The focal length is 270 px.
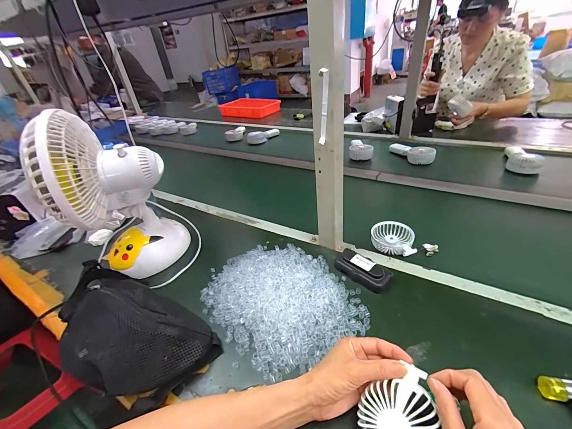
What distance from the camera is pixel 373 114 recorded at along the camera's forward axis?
4.044 ft

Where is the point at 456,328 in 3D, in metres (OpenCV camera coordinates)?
(0.263, 0.176, 0.407)

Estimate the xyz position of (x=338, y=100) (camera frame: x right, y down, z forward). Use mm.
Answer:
(86, -184, 425)

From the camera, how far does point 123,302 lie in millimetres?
428

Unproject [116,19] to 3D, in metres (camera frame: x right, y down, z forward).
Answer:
(-0.946, -1.090, 1.489)

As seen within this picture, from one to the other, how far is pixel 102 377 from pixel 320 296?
13.48 inches

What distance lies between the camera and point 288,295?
0.466 meters

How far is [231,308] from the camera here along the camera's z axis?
47.8 centimetres

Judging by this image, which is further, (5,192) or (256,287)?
(5,192)

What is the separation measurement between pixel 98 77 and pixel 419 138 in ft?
6.959

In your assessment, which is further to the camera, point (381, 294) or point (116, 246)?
point (116, 246)

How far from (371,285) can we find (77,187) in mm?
520

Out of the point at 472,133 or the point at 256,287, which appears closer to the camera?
the point at 256,287

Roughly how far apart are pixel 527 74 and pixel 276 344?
1.413m

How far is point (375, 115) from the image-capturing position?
48.10 inches

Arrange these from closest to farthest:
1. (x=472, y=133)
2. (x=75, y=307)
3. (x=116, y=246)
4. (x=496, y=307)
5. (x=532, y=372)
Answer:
(x=532, y=372), (x=496, y=307), (x=75, y=307), (x=116, y=246), (x=472, y=133)

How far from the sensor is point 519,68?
1058mm

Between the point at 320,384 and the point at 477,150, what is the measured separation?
1.052 meters

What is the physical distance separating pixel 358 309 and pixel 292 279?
0.127 meters

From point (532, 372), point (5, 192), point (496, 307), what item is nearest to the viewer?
point (532, 372)

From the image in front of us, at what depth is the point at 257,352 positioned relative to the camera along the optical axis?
41.2 cm

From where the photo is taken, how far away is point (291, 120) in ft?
4.924

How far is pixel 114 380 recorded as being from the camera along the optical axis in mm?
381
